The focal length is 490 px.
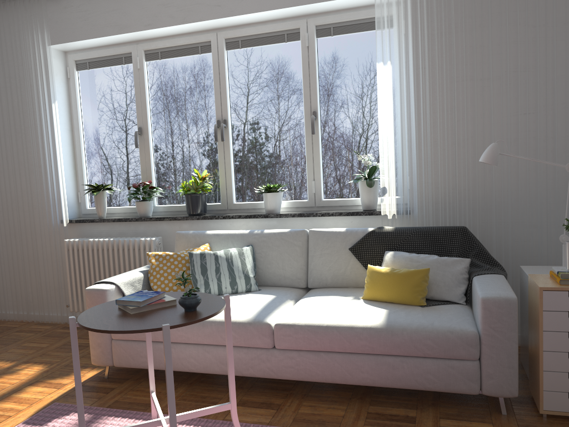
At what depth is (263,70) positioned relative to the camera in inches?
157

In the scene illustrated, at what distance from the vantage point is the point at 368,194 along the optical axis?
362cm

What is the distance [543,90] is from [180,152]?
2.80 meters

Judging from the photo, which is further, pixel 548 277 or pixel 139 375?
pixel 139 375

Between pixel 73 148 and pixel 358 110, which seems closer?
pixel 358 110

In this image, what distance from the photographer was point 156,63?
426 centimetres

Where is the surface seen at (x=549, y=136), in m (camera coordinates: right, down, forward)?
(1.69, -0.55, 3.14)

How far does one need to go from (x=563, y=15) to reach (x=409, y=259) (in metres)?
1.77

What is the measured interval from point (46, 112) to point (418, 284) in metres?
3.44

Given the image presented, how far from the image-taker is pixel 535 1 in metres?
3.06

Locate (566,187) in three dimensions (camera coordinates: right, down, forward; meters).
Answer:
(1.79, -0.22, 3.14)

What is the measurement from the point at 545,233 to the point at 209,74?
9.27 ft

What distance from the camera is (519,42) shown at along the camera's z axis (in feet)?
10.3

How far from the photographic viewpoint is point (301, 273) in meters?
3.38

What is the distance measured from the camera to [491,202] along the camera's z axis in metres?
3.26

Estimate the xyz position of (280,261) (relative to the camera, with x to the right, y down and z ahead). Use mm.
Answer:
(-29, 269, 3401)

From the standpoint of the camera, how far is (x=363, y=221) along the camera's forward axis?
361cm

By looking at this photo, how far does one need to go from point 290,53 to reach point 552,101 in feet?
6.27

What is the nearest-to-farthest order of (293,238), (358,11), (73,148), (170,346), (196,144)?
(170,346) < (293,238) < (358,11) < (196,144) < (73,148)

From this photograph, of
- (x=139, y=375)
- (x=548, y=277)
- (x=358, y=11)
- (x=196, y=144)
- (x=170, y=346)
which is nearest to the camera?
(x=170, y=346)

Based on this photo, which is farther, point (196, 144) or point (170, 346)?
point (196, 144)

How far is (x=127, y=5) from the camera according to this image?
4.00 metres

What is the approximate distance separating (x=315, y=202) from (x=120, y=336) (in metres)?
1.78
